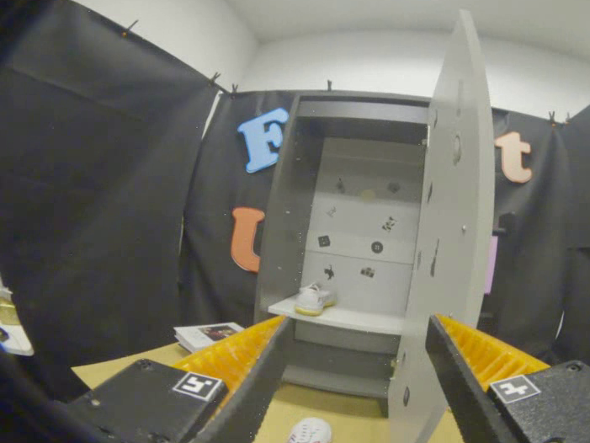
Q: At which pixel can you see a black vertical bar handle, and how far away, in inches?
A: Not found
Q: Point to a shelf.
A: (356, 320)
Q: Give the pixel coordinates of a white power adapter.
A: Not in the image
